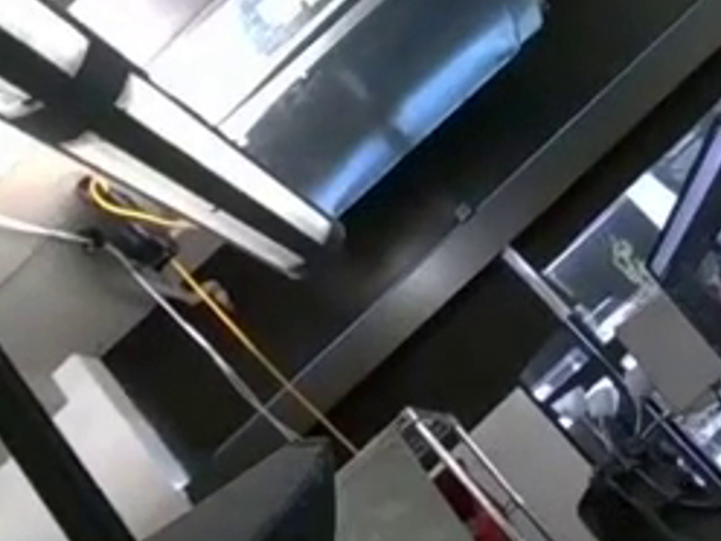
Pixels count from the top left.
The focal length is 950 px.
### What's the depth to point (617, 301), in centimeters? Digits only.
338.7

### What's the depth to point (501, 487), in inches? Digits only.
105.8

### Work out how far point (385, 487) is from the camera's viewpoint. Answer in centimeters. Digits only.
238.2

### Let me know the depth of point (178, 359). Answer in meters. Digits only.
3.774

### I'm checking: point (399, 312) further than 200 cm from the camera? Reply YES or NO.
YES

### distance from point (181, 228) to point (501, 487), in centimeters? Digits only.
162.2

